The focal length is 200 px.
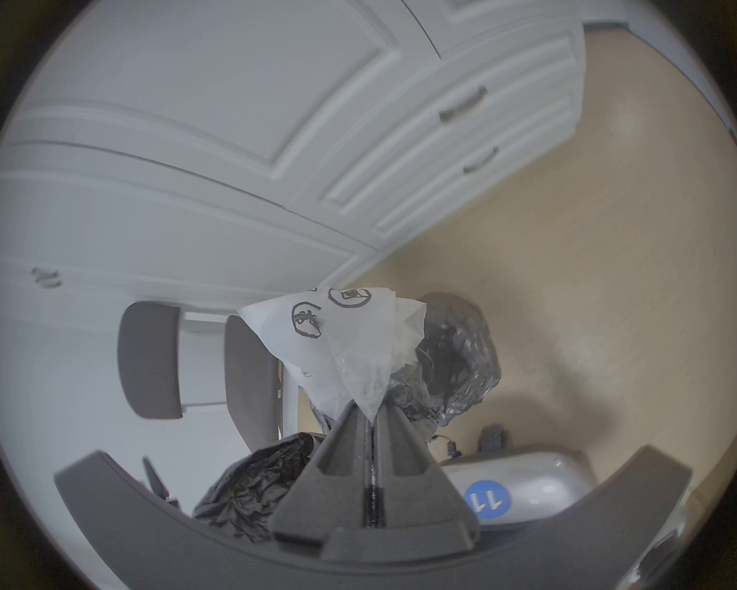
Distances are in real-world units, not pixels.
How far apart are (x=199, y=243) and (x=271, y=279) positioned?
0.848ft

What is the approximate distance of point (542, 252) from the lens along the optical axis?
42.9 cm

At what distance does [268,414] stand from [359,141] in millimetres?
573

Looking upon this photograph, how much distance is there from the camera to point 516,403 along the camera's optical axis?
43.1 cm

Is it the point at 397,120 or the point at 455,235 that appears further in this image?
the point at 455,235

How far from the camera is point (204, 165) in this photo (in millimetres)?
224

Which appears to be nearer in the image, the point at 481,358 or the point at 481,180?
the point at 481,358

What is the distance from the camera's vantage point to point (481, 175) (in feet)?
1.496

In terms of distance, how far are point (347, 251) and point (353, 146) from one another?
0.329 m

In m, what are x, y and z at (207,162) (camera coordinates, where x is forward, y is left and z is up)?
(0.221, 0.254, 0.208)

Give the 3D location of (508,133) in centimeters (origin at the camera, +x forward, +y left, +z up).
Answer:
(32.9, -33.4, 38.4)

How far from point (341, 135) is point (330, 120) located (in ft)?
0.110

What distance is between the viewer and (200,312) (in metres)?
0.536

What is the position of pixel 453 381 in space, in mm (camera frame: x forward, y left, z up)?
(341, -161, -163)

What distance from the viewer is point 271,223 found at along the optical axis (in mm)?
397

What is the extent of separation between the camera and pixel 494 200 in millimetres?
515

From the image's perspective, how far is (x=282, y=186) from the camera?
0.328m

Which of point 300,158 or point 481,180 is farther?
point 481,180

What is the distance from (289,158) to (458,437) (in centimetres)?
82.1

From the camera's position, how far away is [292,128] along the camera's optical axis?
238mm

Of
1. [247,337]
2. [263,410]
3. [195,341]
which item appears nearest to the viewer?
[263,410]

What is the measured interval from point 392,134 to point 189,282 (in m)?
0.611

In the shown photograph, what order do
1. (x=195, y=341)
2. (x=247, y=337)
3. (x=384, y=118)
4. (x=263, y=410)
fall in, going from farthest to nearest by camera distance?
(x=195, y=341), (x=247, y=337), (x=263, y=410), (x=384, y=118)
